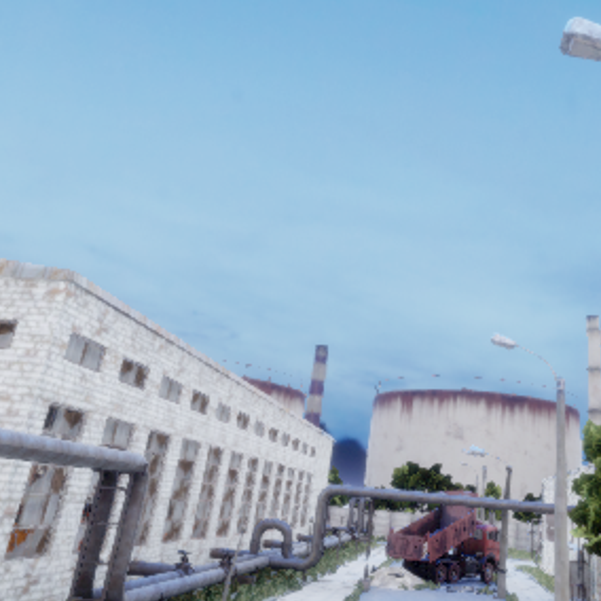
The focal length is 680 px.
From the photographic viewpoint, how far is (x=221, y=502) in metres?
47.4

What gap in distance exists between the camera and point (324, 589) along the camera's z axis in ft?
134

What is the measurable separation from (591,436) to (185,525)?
75.8 ft

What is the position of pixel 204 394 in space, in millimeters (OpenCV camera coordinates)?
(-5116, 5087, 42339)

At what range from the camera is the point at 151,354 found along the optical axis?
34629 mm

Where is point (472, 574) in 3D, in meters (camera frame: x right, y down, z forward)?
(13.65, 20.52, 54.00)

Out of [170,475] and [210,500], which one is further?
[210,500]

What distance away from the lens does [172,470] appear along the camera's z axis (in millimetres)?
38931

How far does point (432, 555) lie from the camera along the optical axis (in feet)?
152

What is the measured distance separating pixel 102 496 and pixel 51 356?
5.38m

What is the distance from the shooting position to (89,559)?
959 inches

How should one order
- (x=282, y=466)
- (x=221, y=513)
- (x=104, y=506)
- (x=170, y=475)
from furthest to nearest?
(x=282, y=466) > (x=221, y=513) > (x=170, y=475) > (x=104, y=506)

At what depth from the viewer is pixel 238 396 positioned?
48.4 m

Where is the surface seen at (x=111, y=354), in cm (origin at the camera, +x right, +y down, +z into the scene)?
(-754, 194, 3090)

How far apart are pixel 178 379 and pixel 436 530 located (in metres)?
24.7

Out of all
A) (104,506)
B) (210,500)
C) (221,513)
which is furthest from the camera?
(221,513)

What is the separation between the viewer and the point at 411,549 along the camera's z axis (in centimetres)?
4639

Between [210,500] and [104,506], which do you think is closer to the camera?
[104,506]

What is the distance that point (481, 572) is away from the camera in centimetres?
5054

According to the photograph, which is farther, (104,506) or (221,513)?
(221,513)

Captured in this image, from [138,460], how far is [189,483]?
61.3 ft

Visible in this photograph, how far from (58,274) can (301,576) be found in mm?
26840

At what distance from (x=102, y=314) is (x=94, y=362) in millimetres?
2470
